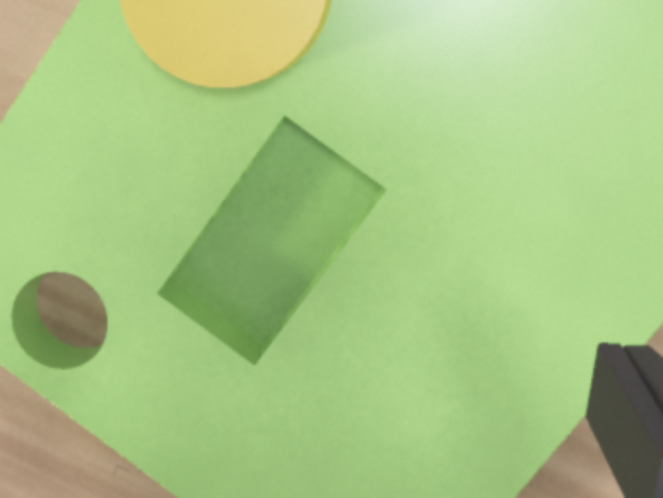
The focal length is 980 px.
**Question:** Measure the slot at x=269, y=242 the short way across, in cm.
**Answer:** 2.9

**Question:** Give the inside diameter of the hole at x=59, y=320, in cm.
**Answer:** 2.4

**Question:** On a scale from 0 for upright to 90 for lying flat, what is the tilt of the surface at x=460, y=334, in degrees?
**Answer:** 90

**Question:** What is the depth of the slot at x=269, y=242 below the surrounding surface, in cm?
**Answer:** 1.5

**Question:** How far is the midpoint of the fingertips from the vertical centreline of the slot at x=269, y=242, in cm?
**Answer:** 1.8

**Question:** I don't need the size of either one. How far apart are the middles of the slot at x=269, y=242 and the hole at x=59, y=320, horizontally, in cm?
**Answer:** 5.5

